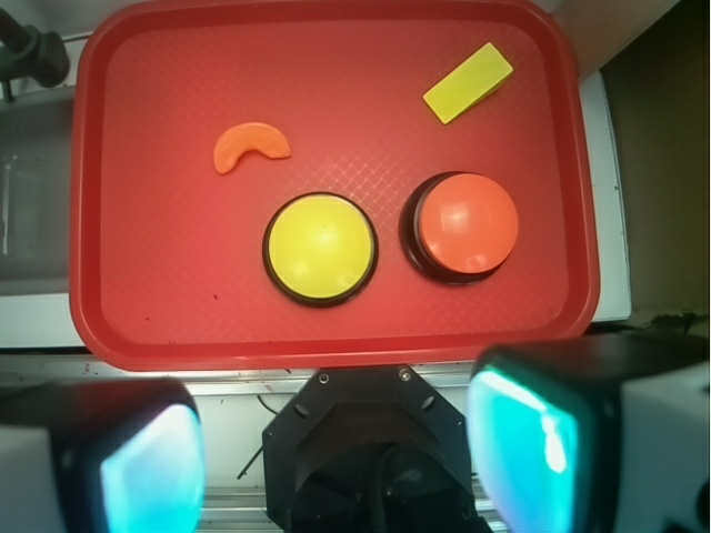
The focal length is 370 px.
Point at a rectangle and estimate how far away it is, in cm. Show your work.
Position in the image: (468, 82)
Opposite edges: (433, 112), (502, 57)
Size in the image = √((502 - 433)² + (112 - 57)²) = 88 px
True size ≈ 7.0 cm
Distance from the camera = focal length × true size / size in the image = 370 × 7.0 / 88 = 29.4 cm
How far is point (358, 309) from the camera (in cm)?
28.5
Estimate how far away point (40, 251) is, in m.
0.286
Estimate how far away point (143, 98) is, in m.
0.290
